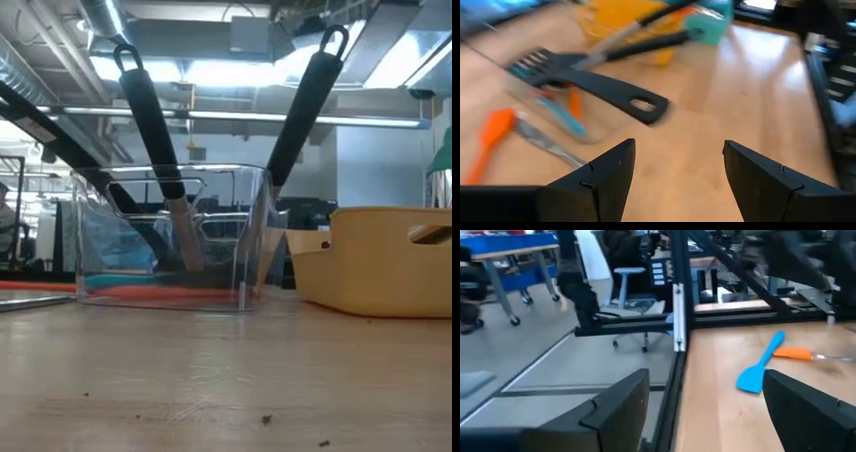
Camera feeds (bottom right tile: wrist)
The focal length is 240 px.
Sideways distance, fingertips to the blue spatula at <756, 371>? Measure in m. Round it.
Roughly 0.10 m right for the blue spatula at <756, 371>.
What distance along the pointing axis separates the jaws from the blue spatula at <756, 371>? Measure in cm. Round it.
Roughly 24 cm.
